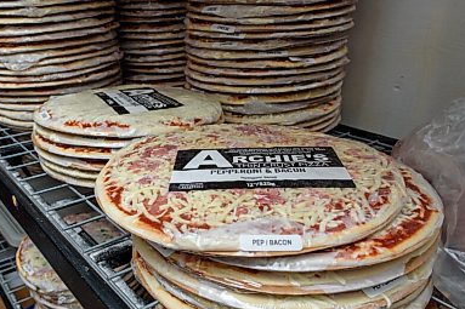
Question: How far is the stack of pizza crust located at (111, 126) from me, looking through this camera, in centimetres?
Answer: It's roughly 90.9 cm from the lens.

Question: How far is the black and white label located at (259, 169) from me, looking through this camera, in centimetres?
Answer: It's roughly 74.0 cm from the lens.

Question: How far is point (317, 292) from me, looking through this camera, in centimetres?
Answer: It's roughly 63.5 cm from the lens.

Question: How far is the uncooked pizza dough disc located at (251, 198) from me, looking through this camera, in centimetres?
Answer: It's roughly 68.8 cm from the lens.

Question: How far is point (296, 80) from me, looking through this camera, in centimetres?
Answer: It's roughly 99.3 cm from the lens.

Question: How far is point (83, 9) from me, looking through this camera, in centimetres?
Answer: It's roughly 107.4 cm from the lens.

